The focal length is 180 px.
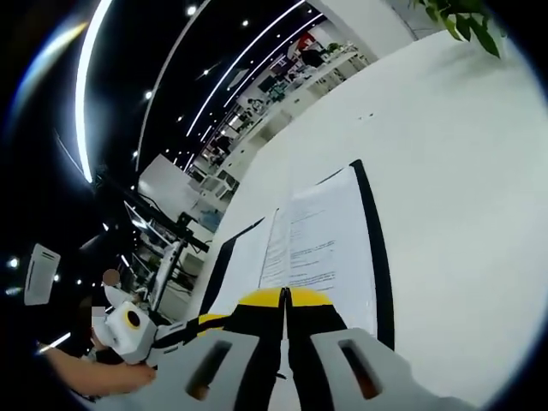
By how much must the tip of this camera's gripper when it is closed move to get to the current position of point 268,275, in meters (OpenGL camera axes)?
(-0.025, -0.047, -0.156)

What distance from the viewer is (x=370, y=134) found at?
12.02 inches

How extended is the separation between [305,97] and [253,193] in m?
1.890

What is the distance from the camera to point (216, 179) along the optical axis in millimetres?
3142

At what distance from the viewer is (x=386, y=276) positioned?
146mm

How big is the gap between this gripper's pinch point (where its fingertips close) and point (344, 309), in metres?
0.073

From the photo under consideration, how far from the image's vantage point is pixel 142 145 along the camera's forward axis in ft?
10.323

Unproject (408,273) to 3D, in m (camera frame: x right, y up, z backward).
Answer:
(0.119, -0.060, -0.130)

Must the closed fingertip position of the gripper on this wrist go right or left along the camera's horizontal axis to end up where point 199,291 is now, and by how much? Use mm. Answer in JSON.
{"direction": "left", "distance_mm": 272}

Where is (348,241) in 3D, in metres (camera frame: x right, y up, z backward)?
(0.080, -0.038, -0.204)

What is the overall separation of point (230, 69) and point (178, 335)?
18.239ft

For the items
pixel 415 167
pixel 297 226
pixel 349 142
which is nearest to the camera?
pixel 415 167

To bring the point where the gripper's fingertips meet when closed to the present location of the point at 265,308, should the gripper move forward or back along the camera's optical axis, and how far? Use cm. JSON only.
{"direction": "back", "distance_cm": 5.0}

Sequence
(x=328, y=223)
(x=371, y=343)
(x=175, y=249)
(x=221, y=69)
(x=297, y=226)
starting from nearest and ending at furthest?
(x=371, y=343) < (x=328, y=223) < (x=297, y=226) < (x=175, y=249) < (x=221, y=69)

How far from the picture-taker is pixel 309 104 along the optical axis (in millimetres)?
1965

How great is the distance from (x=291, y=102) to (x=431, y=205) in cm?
231.3

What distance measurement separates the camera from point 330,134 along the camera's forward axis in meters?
0.447

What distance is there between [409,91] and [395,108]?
8.0 centimetres

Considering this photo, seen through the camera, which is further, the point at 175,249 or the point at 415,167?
the point at 175,249

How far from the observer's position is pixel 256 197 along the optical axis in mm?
600

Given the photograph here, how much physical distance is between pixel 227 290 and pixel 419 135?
18.75 inches

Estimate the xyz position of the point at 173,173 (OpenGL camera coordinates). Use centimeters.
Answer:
(-280.5, 92.8, -404.7)

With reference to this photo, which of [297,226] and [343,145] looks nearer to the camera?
[297,226]

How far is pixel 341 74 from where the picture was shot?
3306 millimetres

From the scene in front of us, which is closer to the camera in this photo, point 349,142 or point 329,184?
point 329,184

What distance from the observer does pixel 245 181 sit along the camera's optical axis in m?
0.881

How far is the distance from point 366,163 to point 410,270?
19.3cm
